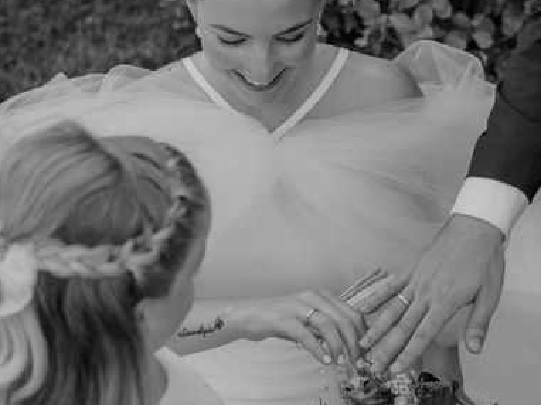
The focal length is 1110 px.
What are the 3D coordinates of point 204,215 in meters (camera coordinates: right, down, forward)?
(-0.12, 0.02, 1.96)

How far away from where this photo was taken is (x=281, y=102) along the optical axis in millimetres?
3048

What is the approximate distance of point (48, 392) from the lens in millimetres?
1942

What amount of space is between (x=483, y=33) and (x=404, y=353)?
7.09 ft

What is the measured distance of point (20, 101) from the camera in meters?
3.22

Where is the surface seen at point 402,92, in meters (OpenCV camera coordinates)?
(0.37, -0.31, 3.14)

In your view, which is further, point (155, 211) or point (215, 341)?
point (215, 341)

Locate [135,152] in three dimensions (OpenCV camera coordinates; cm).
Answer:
(-24, -9, 195)

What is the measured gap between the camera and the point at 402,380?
2.37m

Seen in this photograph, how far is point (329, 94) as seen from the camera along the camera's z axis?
3087 millimetres

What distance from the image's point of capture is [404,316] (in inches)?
96.8

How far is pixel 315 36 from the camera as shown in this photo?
2.82 m

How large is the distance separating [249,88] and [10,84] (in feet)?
7.94

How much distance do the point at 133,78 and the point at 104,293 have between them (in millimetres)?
1569

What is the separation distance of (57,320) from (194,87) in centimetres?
132

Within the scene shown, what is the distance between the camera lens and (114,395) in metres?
1.94

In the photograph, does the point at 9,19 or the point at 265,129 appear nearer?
the point at 265,129

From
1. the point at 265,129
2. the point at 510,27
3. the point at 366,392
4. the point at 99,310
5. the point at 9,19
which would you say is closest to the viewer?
the point at 99,310

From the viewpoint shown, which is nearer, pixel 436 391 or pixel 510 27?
pixel 436 391

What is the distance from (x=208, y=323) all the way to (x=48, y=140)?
35.7 inches

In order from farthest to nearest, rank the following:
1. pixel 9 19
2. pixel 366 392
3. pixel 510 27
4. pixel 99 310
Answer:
pixel 9 19 → pixel 510 27 → pixel 366 392 → pixel 99 310

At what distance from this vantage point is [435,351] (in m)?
2.98

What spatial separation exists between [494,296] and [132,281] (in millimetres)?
1004
